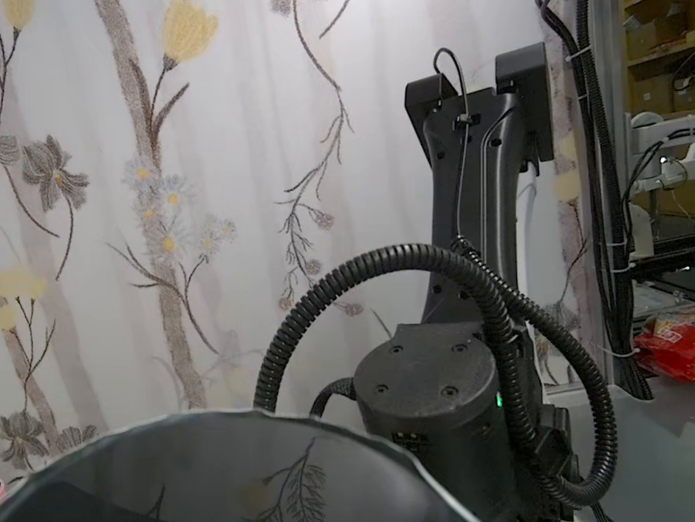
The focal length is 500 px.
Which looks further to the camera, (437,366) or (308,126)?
(308,126)

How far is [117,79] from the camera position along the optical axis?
669 millimetres

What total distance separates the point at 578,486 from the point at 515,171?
0.174 m

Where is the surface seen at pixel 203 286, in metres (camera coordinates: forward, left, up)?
(0.732, 0.222, -0.037)

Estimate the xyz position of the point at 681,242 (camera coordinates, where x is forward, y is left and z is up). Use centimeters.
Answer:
(148.9, -81.8, 3.3)

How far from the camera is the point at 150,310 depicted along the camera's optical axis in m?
0.723

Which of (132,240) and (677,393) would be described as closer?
(132,240)

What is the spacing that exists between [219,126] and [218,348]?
1.027 feet

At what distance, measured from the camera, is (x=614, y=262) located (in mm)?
786

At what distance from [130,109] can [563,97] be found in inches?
23.47

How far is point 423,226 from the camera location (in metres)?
0.775

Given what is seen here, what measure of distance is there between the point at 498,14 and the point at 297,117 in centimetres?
29.0

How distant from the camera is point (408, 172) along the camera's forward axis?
0.760m

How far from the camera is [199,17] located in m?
0.679

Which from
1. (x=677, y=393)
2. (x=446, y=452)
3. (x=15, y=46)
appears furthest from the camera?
(x=677, y=393)

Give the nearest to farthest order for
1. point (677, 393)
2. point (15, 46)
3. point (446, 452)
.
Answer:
1. point (446, 452)
2. point (15, 46)
3. point (677, 393)

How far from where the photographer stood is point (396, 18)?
2.382 feet

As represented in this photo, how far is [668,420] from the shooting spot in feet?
2.381

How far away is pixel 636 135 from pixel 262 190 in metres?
0.490

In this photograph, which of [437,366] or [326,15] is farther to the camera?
[326,15]

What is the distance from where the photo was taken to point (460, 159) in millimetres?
346

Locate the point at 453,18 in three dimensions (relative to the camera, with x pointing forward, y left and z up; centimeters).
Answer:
(73.9, -12.9, 30.0)

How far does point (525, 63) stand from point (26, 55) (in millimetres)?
646
